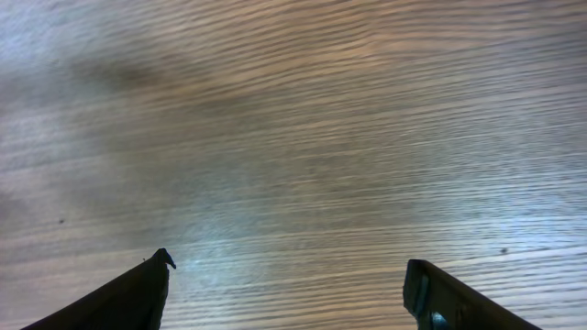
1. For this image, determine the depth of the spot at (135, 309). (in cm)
7.5 cm.
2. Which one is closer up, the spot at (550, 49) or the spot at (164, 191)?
The spot at (550, 49).
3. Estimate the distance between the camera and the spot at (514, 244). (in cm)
16.8 cm.
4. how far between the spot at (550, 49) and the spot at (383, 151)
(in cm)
8.6 cm.
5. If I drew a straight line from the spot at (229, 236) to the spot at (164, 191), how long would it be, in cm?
4.7 cm.
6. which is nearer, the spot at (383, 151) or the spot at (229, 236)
The spot at (383, 151).
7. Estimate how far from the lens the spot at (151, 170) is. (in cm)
17.1 cm.
